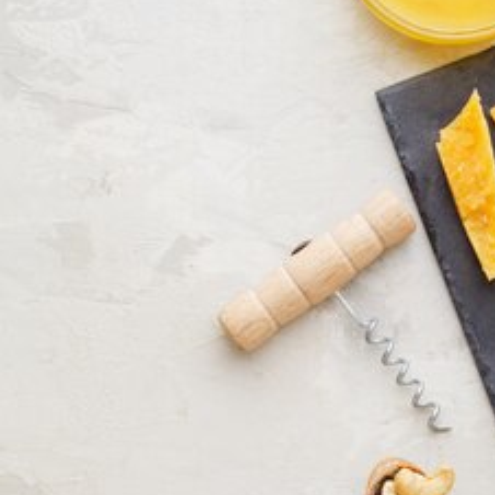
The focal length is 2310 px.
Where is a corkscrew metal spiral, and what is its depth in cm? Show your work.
Location: (395, 364)
Edges: (340, 294), (445, 430)
Size in the image = sqrt((445 - 340)^2 + (430 - 294)^2) = 172 px
Actual size: about 7.0 cm
Distance from the camera = focal length * actual size / size in the image = 2310 * 7.0 / 172 = 94.0 cm
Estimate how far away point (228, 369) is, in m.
0.939
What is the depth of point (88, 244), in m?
0.944
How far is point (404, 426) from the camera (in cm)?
93.8
